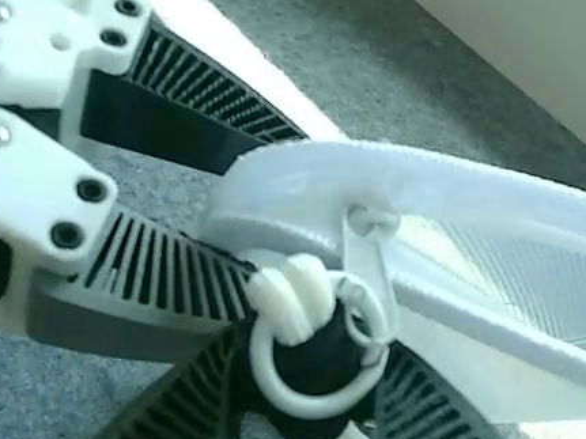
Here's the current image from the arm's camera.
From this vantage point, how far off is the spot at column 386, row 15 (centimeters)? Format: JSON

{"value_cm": 52.9}

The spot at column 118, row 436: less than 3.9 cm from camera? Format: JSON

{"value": false}

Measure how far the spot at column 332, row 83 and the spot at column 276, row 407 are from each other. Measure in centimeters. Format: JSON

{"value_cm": 37.3}

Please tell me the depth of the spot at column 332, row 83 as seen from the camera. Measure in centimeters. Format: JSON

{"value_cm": 45.5}

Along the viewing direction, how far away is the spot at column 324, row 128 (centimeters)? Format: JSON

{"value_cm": 42.4}

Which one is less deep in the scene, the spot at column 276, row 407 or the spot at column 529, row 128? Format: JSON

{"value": "spot at column 276, row 407"}

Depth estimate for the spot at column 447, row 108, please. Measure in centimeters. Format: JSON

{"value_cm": 47.5}

